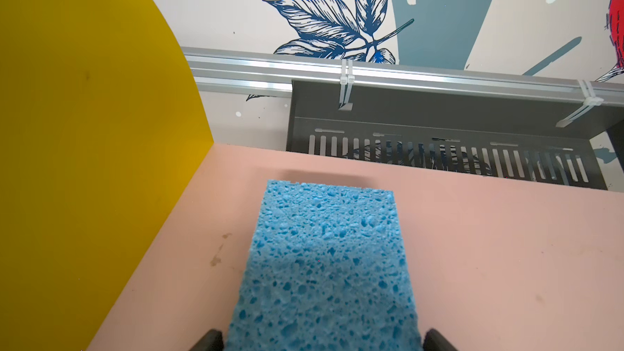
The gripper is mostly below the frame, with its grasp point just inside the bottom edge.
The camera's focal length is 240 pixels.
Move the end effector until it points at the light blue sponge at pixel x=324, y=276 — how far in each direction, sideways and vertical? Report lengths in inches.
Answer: Right by 0.1 inches; up by 0.6 inches
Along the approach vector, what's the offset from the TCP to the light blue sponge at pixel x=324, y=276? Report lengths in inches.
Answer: 0.6 inches
